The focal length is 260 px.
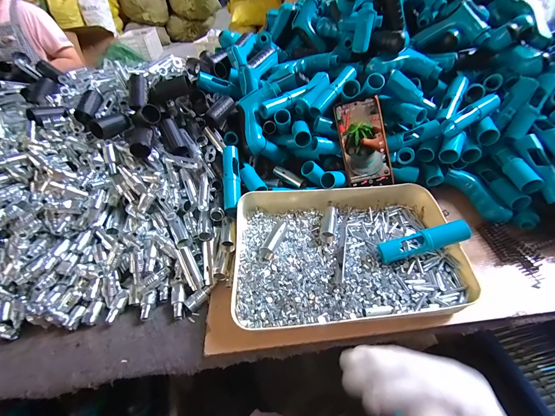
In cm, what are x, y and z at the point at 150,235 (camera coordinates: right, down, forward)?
(-21.7, 4.7, 43.9)

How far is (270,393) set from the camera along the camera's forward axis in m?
0.610

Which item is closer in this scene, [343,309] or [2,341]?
[343,309]

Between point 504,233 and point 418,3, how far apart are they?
49.1cm

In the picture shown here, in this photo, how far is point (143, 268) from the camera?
409 millimetres

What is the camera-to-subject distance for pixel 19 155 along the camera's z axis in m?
0.445

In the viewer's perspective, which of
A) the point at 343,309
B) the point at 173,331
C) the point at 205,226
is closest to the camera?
the point at 343,309

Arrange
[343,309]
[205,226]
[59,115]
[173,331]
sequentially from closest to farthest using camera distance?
[343,309], [173,331], [205,226], [59,115]

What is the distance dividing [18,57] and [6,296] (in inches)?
23.47

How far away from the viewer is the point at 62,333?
39.4 centimetres

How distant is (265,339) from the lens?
35.7 centimetres

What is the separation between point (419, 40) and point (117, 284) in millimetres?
736

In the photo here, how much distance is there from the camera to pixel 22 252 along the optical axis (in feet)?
1.304

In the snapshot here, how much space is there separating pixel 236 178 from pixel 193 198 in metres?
0.089

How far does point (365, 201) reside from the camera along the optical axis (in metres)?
0.471

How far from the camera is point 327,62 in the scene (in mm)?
526

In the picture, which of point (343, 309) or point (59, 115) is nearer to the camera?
point (343, 309)

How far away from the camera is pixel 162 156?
0.480 metres

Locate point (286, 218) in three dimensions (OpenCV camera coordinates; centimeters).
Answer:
(1.7, 2.0, 46.1)

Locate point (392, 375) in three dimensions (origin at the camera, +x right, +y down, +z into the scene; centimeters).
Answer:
(9.0, 13.1, 20.1)

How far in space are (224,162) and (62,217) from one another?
0.281 meters

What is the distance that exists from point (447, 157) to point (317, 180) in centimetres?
21.8

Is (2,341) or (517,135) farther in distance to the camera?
(517,135)
